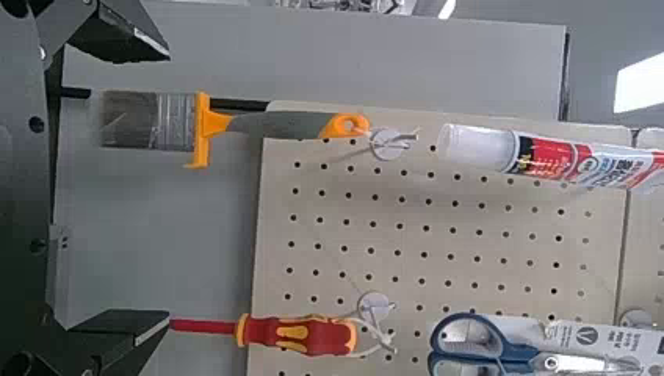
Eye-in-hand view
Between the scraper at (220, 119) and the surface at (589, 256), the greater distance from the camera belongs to the surface at (589, 256).
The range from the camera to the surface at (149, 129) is 0.281 metres.
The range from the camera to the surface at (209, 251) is 0.404 metres.
